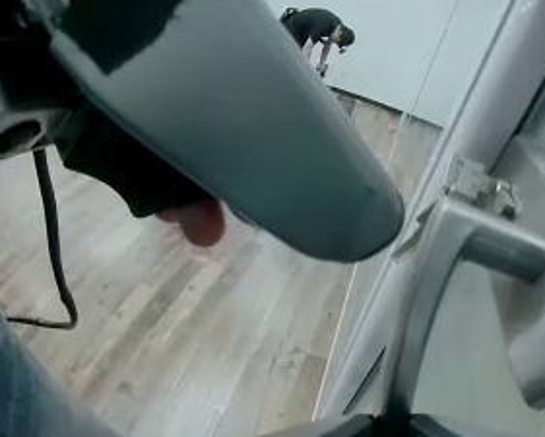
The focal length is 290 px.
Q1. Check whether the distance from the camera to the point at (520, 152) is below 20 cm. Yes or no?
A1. Yes

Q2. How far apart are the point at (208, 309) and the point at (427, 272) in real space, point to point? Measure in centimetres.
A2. That's roughly 130.7 cm.

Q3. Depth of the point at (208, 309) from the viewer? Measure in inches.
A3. Looks like 50.9 in.

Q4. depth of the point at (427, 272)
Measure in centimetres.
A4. Around 8.5 cm.

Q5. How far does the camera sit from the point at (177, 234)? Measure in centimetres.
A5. I'd say 163.3 cm.

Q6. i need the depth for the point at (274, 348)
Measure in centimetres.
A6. Roughly 115.8 cm from the viewpoint.

